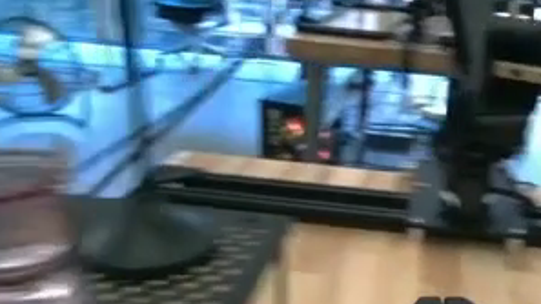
[INFO] the surface at (x=494, y=246) distance from lens: 62.6 centimeters
[INFO] the surface at (x=449, y=277) distance from lens: 56.4 centimeters
[INFO] the surface at (x=510, y=230) distance from lens: 61.4 centimeters
[INFO] the surface at (x=520, y=91) distance from lens: 37.3 centimeters
